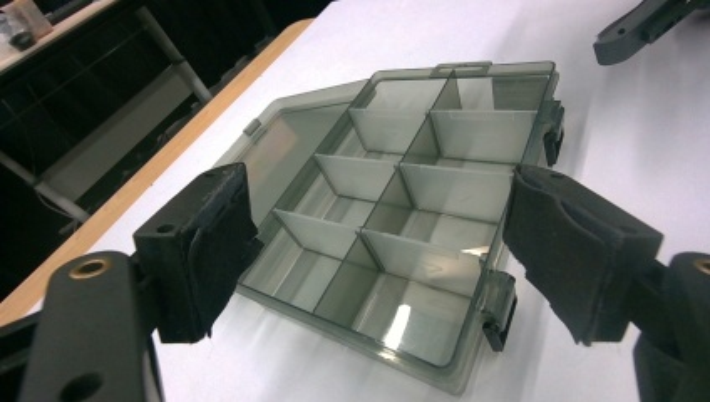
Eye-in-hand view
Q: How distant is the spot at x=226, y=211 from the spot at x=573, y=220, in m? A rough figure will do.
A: 0.08m
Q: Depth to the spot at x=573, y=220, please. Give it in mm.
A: Its depth is about 79mm.
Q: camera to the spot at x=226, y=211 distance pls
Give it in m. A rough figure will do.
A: 0.09m, roughly.
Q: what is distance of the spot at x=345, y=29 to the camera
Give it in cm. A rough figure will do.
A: Close to 49cm.
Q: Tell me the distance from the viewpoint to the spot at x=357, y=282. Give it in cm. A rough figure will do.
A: It's roughly 19cm from the lens.
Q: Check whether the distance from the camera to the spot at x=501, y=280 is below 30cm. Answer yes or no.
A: Yes
